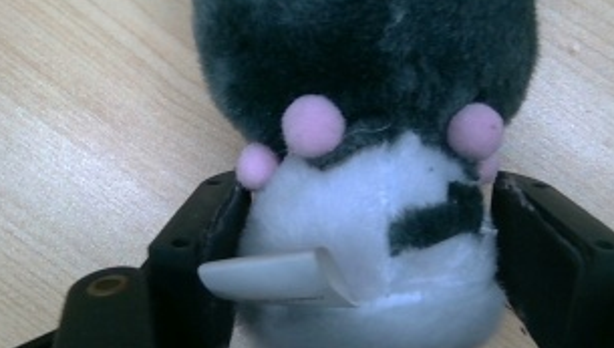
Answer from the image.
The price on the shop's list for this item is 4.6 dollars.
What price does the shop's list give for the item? 4.6 dollars
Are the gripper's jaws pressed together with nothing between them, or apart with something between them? The jaws are apart, with a plush toy between them.
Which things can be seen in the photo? A dark and white plush toy with pink pom-poms and a white tag, black gripper jaws, and a light wood-grain surface are in view.
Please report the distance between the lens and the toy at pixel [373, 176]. 6.3 centimeters
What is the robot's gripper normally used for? It is used for grasping and holding objects.
